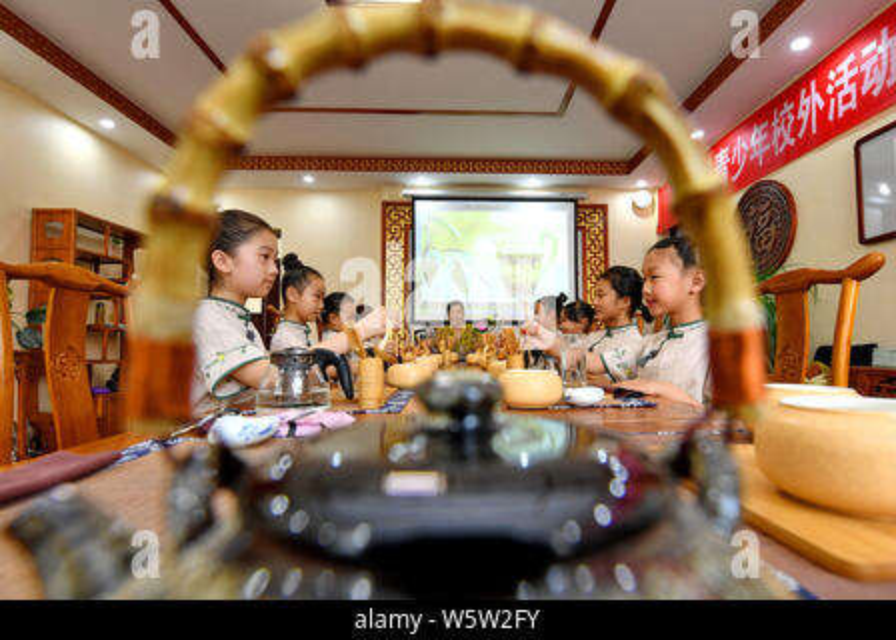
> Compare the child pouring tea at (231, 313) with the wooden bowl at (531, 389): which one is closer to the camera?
wooden bowl
